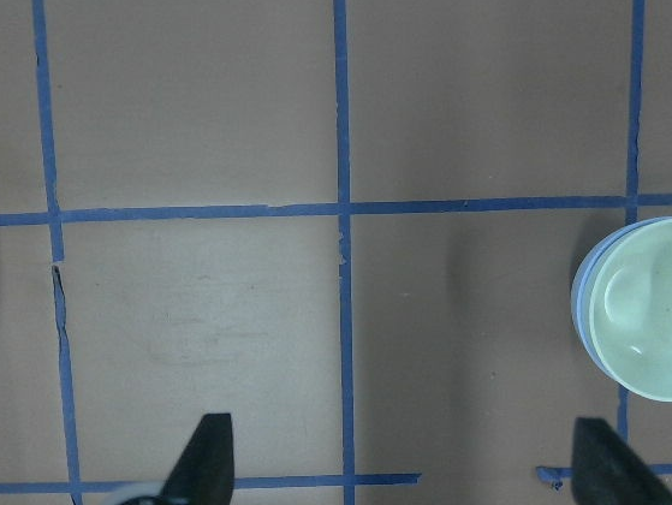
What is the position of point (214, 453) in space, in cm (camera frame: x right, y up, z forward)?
(-2.8, -4.7, 13.1)

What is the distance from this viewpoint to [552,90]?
0.457 metres

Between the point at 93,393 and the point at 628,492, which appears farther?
the point at 93,393

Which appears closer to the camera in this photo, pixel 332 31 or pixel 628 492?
pixel 628 492

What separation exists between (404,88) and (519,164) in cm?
11.5

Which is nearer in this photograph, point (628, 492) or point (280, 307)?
point (628, 492)

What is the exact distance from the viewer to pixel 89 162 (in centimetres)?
46.6

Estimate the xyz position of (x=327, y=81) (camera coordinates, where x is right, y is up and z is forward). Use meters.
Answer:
(-0.007, 0.141, 0.457)

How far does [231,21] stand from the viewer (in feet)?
1.482

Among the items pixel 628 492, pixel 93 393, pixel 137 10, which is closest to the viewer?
pixel 628 492

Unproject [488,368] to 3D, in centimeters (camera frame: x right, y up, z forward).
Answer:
(13.3, -10.1, 48.6)

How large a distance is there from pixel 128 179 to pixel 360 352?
0.246 m

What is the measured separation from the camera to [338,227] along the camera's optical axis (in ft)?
1.548

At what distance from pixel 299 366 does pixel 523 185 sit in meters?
0.245

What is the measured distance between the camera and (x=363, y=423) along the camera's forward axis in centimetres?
49.3

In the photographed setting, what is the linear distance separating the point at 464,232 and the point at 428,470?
0.704 feet

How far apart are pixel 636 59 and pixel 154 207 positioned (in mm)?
417

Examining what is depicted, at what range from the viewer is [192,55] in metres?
0.455

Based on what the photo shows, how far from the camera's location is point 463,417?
492mm

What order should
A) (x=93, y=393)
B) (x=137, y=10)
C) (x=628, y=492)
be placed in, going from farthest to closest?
(x=93, y=393), (x=137, y=10), (x=628, y=492)

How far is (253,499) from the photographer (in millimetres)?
502

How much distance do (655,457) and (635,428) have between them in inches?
1.33

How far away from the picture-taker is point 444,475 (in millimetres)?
498
